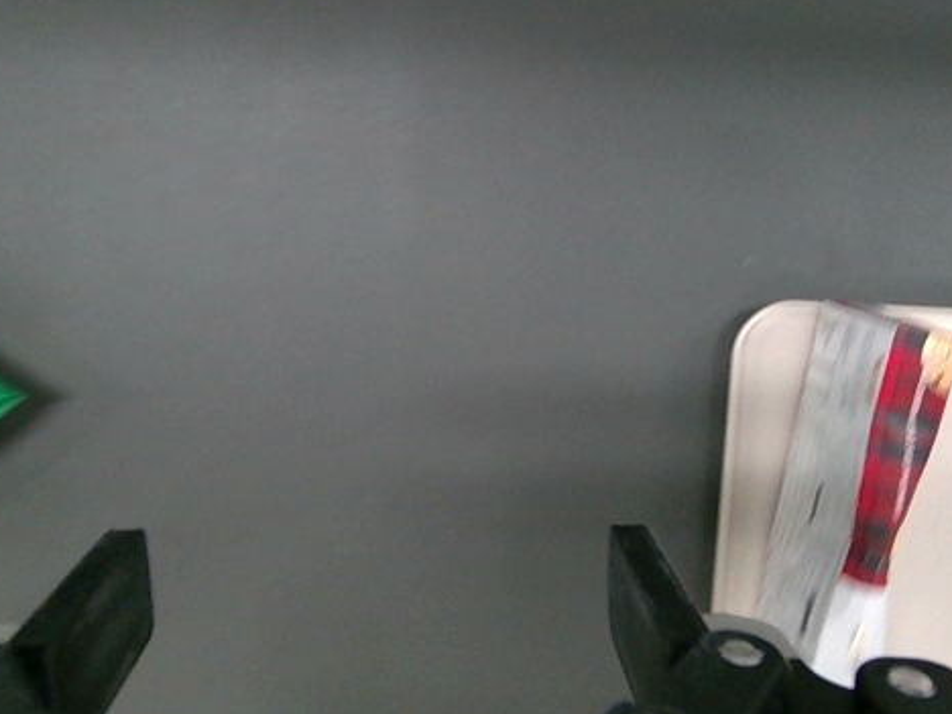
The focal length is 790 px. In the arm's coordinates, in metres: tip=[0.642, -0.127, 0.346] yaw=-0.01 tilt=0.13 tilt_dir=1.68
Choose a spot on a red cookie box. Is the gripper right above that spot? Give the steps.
Red cookie box: at (881, 450)
Where the gripper would land: (417, 336)
Error right in the image ≈ 0.254 m
Error up in the image ≈ -0.055 m
Image right, in the arm's axes = (cos(yaw), sin(yaw)) = (cos(-0.01), sin(-0.01)) = (1.000, -0.010)
Image up, in the arm's axes = (-sin(yaw), cos(yaw)) = (0.010, 1.000)
Move = error right * image right + error up * image up = 0.254 * (1.000, -0.010) + (-0.055) * (0.010, 1.000) = (0.253, -0.058) m
New position = tip + move = (0.642, -0.127) + (0.253, -0.058) = (0.895, -0.185) m
Distance to move = sqrt(0.253^2 + (-0.058)^2) = 0.260 m
Lined up (within 0.02 m)? 0.260 >= 0.02, so no
